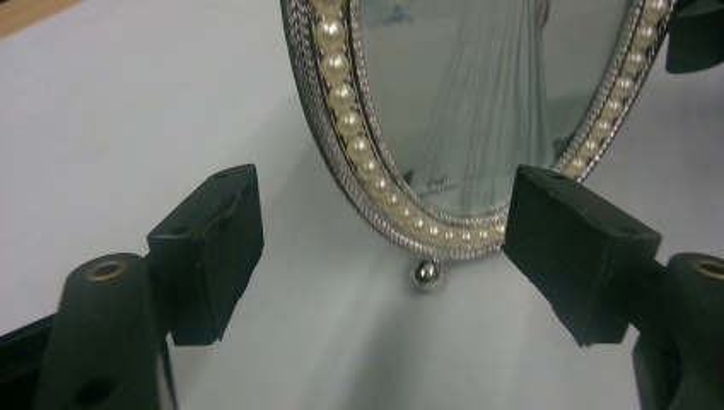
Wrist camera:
**Distance, point column 600, row 210 to point column 113, row 228?
A: 36.2 cm B: 18.5 cm C: 9.4 cm D: 71.0 cm**
B: 18.5 cm

**Which is nearer to us in this shot, point column 702, row 146 or point column 502, row 292?
A: point column 502, row 292 B: point column 702, row 146**
A: point column 502, row 292

**Point column 352, row 265 closer than 40 cm to the lens?
A: Yes B: No**
A: Yes

**Work out how far point column 16, row 258 is from the camera's viewpoint.
A: 7.2 cm B: 33.2 cm C: 15.5 cm**
C: 15.5 cm

**Need to know if point column 600, row 210 is further from the camera than point column 337, row 299.
A: Yes B: No**
B: No

**Work out how far point column 113, row 228 is from the camera's viewpoint.
A: 16.6 cm B: 10.4 cm**
A: 16.6 cm

